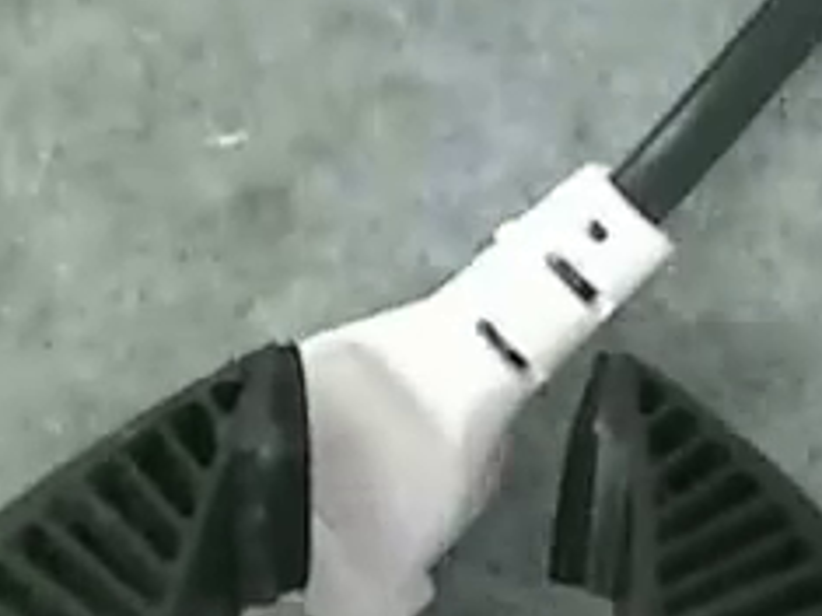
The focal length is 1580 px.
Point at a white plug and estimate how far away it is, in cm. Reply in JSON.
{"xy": [414, 390], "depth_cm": 11.5}
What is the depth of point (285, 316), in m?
0.130
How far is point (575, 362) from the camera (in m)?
0.129
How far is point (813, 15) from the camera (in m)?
0.130
